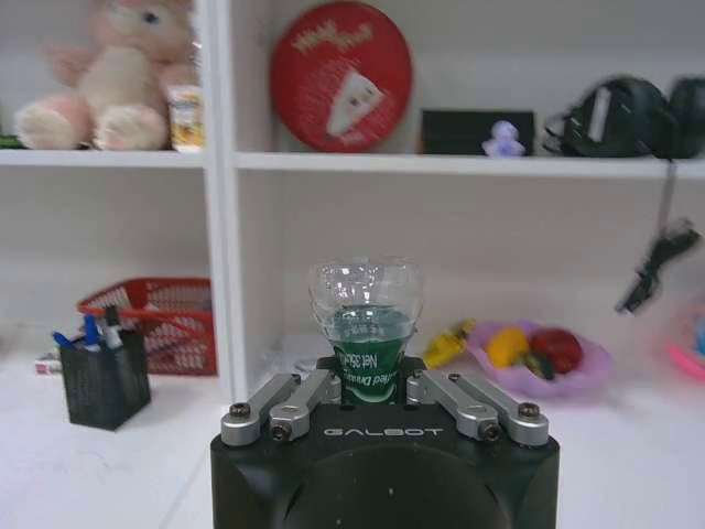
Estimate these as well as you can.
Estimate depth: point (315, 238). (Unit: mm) The depth is 775 millimetres.
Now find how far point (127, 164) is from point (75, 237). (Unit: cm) About 37.6 centimetres.
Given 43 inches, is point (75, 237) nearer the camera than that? Yes
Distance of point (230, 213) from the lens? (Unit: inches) It's roughly 20.9 inches from the lens.
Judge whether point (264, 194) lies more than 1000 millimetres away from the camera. No
